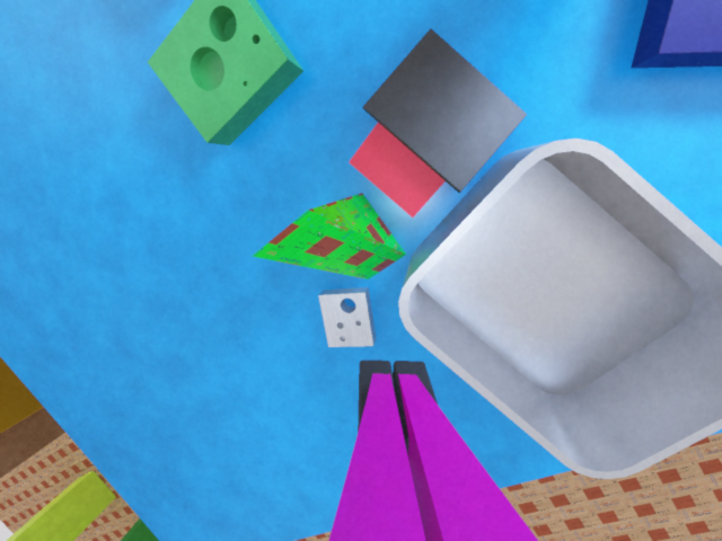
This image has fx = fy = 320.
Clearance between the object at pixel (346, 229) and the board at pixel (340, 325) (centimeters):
1.0
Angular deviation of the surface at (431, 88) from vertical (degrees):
68
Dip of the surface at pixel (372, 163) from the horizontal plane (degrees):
0
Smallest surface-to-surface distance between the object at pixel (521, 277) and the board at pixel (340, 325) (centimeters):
5.5
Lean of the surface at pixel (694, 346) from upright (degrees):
0
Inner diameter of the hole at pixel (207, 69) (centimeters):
4.1
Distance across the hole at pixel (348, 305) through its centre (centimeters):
2.1
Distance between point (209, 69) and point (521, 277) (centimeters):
41.7
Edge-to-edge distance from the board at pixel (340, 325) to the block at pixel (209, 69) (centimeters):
21.8
